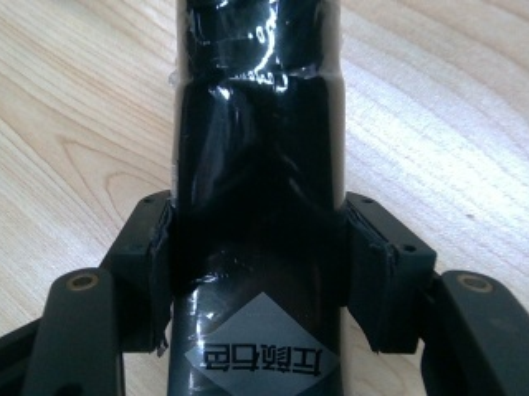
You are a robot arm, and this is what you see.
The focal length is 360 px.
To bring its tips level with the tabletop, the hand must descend 3.2 centimetres.
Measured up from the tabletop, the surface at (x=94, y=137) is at 0.0 centimetres.
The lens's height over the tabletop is 14.3 centimetres.
